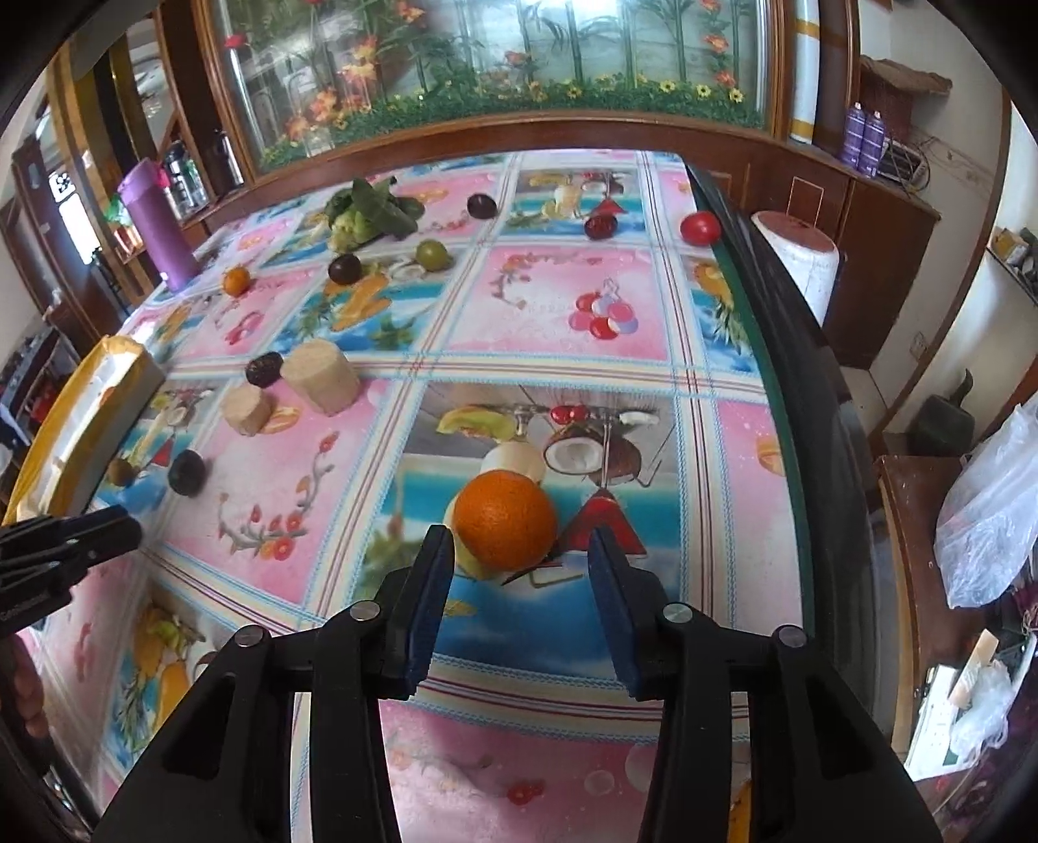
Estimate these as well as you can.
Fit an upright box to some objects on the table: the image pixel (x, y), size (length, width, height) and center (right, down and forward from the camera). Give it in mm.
1. orange fruit: [503, 518]; [29, 28, 34]; [-3, 38, 130] mm

